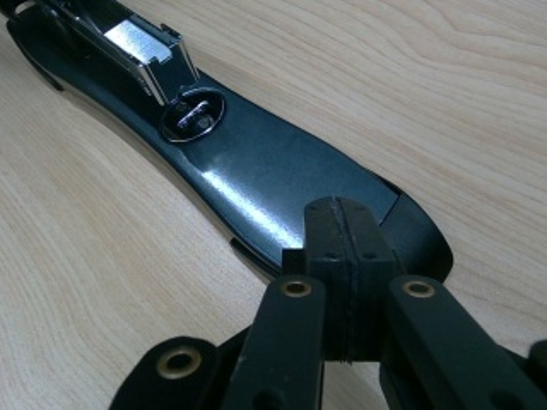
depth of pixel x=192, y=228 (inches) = 5.6
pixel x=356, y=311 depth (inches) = 2.7
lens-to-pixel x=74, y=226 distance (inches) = 6.0
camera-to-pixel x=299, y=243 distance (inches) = 4.6
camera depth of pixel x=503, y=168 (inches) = 5.2
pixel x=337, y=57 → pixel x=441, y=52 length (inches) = 1.9
